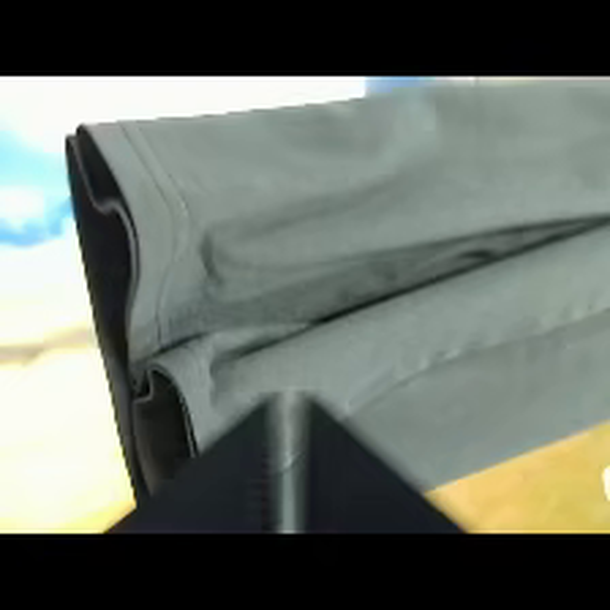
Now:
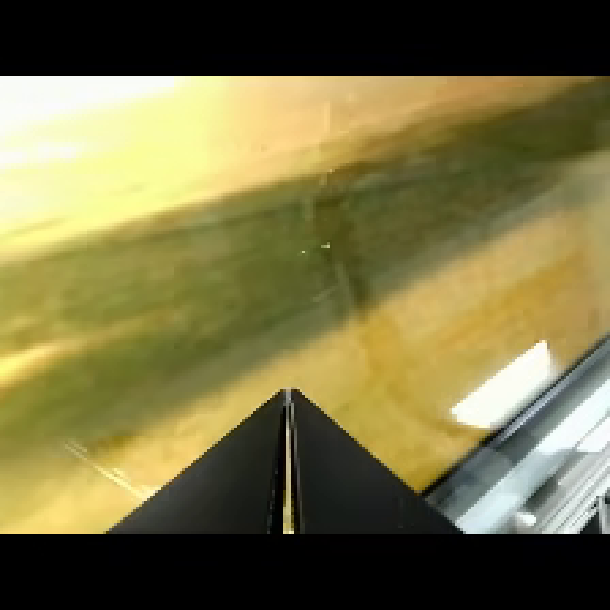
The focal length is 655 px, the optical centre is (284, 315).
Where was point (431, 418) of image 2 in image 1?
out of view
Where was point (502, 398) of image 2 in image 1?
out of view
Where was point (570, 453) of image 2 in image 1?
out of view
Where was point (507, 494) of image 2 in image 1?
out of view
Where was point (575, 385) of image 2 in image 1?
out of view
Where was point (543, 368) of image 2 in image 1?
out of view
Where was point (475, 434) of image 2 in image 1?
out of view
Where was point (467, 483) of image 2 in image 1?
out of view
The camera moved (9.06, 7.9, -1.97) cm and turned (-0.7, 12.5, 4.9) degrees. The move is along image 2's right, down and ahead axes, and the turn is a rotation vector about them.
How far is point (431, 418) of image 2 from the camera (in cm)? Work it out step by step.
In image 1: out of view, so can't triangulate
Estimated depth ≈ 55.9 cm
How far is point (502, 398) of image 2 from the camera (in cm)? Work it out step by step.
In image 1: out of view, so can't triangulate
Estimated depth ≈ 62.7 cm
